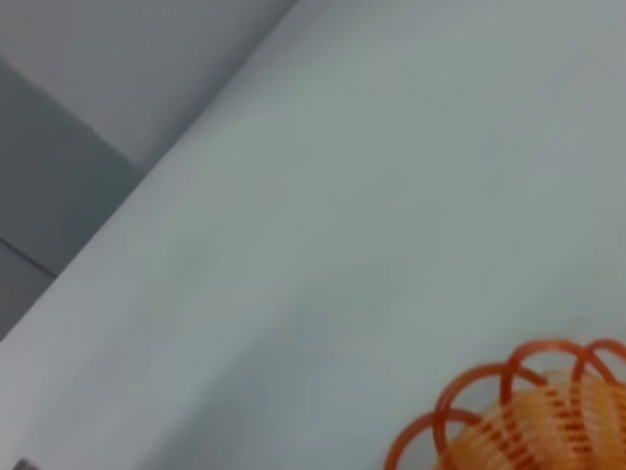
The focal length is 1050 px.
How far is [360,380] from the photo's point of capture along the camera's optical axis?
18.14 inches

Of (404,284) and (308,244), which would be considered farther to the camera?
(308,244)

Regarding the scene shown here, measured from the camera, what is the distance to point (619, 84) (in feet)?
1.501

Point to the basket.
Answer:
(579, 361)

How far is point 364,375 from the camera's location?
461mm

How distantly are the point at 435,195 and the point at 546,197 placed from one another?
7.2 cm

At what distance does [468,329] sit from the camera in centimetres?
43.1

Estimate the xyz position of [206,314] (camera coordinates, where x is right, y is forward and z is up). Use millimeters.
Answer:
(-60, 592, -44)

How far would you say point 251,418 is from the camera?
50.1 centimetres

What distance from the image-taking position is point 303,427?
47.0 cm

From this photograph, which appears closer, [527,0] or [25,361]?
[527,0]

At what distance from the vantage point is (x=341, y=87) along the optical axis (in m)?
0.642

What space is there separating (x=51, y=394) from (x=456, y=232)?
1.023 feet

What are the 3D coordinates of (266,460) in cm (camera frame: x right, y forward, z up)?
(-2.1, 47.4, -10.1)

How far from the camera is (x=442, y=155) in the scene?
1.713 ft

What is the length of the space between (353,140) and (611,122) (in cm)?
18.1

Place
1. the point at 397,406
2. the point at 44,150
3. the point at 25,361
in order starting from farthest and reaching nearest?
1. the point at 44,150
2. the point at 25,361
3. the point at 397,406

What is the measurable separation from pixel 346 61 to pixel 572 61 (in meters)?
0.197
